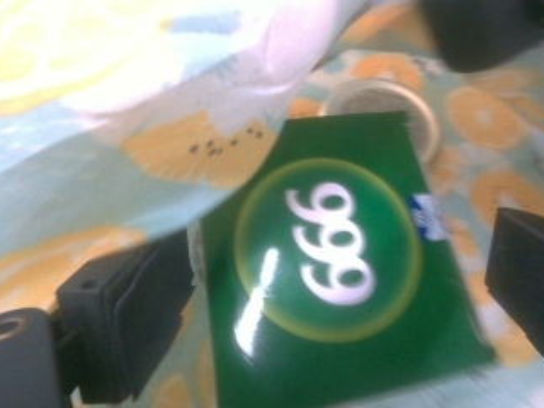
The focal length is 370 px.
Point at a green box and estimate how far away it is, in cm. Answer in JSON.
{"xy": [344, 320], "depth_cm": 9.2}
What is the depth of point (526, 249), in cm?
7.9
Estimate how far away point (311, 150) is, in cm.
10.3
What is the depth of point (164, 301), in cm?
7.6
